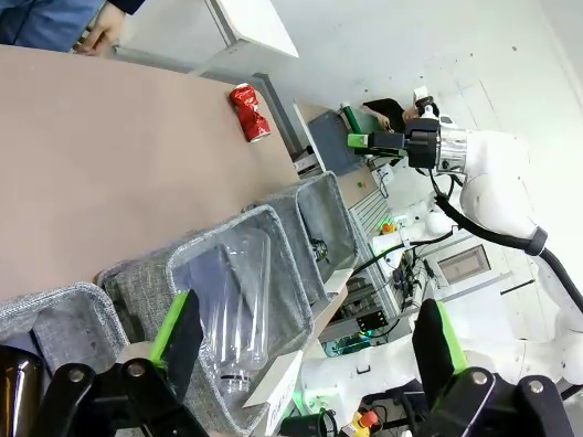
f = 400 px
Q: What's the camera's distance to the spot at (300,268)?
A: 71.2 centimeters
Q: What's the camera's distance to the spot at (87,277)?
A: 40.5 centimeters
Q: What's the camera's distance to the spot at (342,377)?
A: 88.9 centimeters
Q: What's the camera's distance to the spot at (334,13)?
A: 301.7 centimeters
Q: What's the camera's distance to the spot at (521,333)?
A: 323.8 centimeters
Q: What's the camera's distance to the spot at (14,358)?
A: 25.4 centimeters
